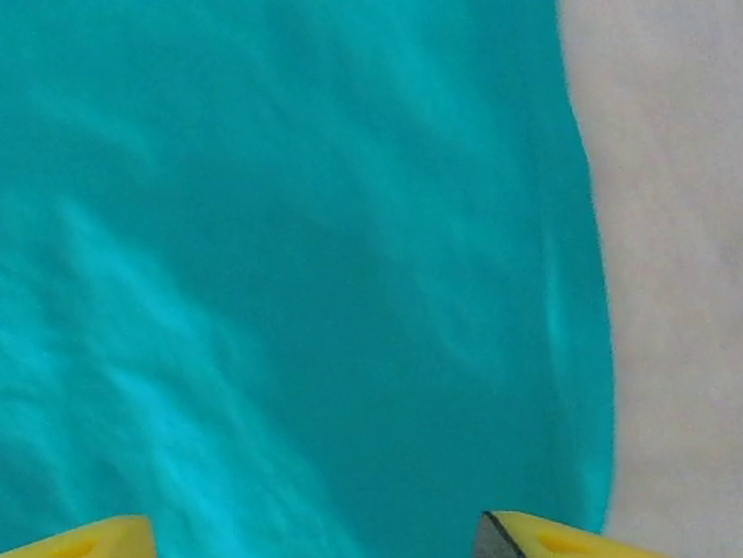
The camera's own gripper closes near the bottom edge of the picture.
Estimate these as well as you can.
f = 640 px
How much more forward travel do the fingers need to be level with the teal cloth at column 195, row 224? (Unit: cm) 12.9 cm.
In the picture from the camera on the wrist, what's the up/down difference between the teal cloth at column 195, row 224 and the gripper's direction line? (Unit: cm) Up by 0.6 cm.
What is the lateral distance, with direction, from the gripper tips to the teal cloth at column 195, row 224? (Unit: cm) Left by 3.8 cm.
